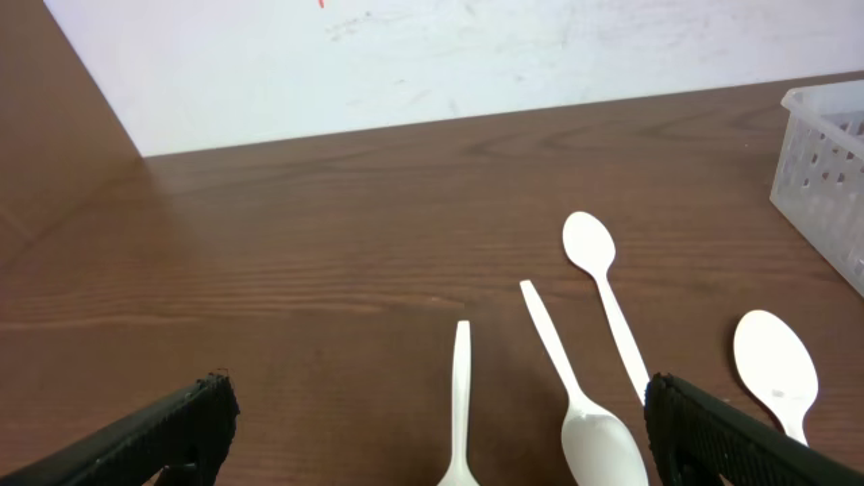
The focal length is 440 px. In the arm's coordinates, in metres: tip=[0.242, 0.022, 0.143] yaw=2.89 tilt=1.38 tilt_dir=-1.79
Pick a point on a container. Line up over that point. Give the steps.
Container: at (817, 191)
Going straight down, the gripper lands: below the picture
Gap right in the picture: about 0.252 m
Gap up in the picture: about 0.208 m
Picture right, in the arm's axes = (cos(yaw), sin(yaw)) = (cos(2.89), sin(2.89)) = (-0.969, 0.249)
Picture up, in the arm's axes = (-sin(yaw), cos(yaw)) = (-0.249, -0.969)
Move = gap right * picture right + gap up * picture up = 0.252 * (-0.969, 0.249) + 0.208 * (-0.249, -0.969) = (-0.296, -0.139) m
Target = tip + move = (0.242, 0.022) + (-0.296, -0.139) = (-0.054, -0.117) m
Distance to move = sqrt((-0.296)^2 + (-0.139)^2) = 0.327 m
Already lined up (within 0.02 m)? 0.327 >= 0.02, so no
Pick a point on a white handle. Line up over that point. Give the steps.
White handle: at (628, 350)
Going straight down, the gripper lands: below the picture
Gap right in the picture: about 0.100 m
Gap up in the picture: about 0.124 m
Picture right, in the arm's axes = (cos(yaw), sin(yaw)) = (cos(2.89), sin(2.89)) = (-0.969, 0.249)
Picture up, in the arm's axes = (-sin(yaw), cos(yaw)) = (-0.249, -0.969)
Move = gap right * picture right + gap up * picture up = 0.100 * (-0.969, 0.249) + 0.124 * (-0.249, -0.969) = (-0.128, -0.095) m
Target = tip + move = (0.242, 0.022) + (-0.128, -0.095) = (0.114, -0.073) m
Distance to move = sqrt((-0.128)^2 + (-0.095)^2) = 0.159 m
Already lined up (within 0.02 m)? 0.159 >= 0.02, so no
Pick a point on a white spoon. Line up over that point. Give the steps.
White spoon: at (589, 245)
Going straight down, the gripper lands: below the picture
Gap right in the picture: about 0.102 m
Gap up in the picture: about 0.222 m
Picture right, in the arm's axes = (cos(yaw), sin(yaw)) = (cos(2.89), sin(2.89)) = (-0.969, 0.249)
Picture up, in the arm's axes = (-sin(yaw), cos(yaw)) = (-0.249, -0.969)
Move = gap right * picture right + gap up * picture up = 0.102 * (-0.969, 0.249) + 0.222 * (-0.249, -0.969) = (-0.154, -0.190) m
Target = tip + move = (0.242, 0.022) + (-0.154, -0.190) = (0.088, -0.168) m
Distance to move = sqrt((-0.154)^2 + (-0.190)^2) = 0.245 m
Already lined up (within 0.02 m)? 0.245 >= 0.02, so no
